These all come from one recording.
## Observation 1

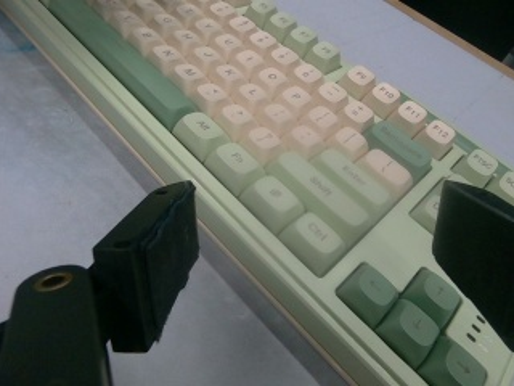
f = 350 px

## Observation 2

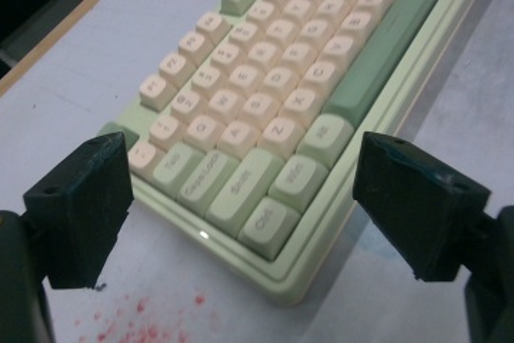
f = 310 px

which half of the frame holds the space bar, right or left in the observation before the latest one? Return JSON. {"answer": "left"}
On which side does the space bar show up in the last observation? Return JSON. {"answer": "right"}
